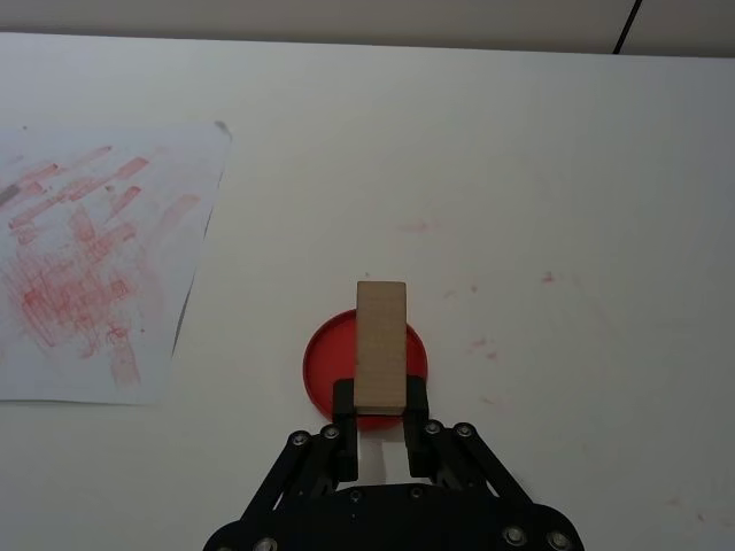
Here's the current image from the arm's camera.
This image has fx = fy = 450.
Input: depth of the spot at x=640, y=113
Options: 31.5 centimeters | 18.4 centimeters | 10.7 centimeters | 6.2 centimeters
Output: 31.5 centimeters
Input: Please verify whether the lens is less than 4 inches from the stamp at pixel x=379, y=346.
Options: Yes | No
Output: No
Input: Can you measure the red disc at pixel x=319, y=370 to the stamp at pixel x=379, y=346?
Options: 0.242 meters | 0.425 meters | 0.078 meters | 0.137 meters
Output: 0.078 meters
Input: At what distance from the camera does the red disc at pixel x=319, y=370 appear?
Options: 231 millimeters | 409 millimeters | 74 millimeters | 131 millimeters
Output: 231 millimeters
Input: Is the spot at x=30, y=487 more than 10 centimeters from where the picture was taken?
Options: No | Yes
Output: Yes
